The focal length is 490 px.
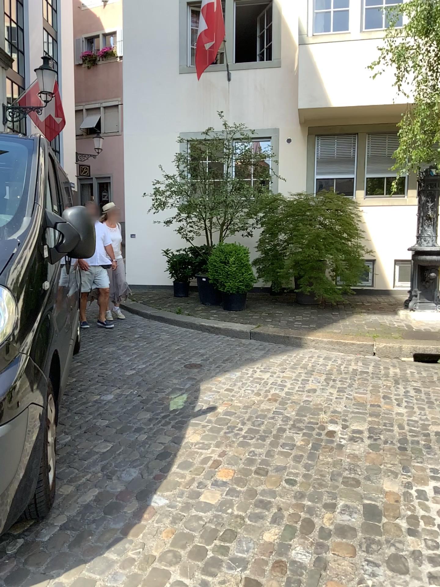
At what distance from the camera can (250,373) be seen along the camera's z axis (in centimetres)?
470

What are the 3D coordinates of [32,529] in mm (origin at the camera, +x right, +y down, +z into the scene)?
(-839, 1056, 2166)

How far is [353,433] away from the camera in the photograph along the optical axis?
10.7ft

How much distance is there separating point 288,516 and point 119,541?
30.8 inches

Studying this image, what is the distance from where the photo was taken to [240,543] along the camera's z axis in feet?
6.84

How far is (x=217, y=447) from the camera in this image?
301 centimetres

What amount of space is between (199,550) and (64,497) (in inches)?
31.3

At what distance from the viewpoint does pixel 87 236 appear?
263 cm

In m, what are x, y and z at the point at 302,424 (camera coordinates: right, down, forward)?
(0.57, 0.92, 3.40)

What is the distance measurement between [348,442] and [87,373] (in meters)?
2.45

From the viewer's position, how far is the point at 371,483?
8.54ft

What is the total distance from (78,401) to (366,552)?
2426mm

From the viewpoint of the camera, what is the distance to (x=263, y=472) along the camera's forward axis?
8.89 ft

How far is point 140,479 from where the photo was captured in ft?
8.55

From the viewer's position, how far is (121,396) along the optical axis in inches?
153

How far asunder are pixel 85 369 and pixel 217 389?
52.5 inches

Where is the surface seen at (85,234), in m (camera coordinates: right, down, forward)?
(-0.73, -0.31, 2.61)
